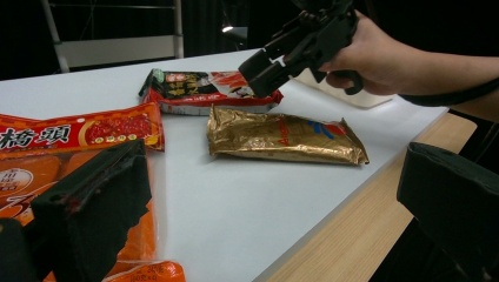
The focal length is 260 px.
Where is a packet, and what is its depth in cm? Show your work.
Location: (272, 136)
Edges: (208, 130), (360, 143)
Apparent size = √((360 - 208)² + (143 - 130)²) = 153 px
Real size ≈ 18.9 cm
Depth = focal length · real size / apparent size = 260 · 18.9 / 153 = 32.1 cm
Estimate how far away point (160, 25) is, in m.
1.968
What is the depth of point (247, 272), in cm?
18.4
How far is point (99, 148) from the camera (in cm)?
27.1
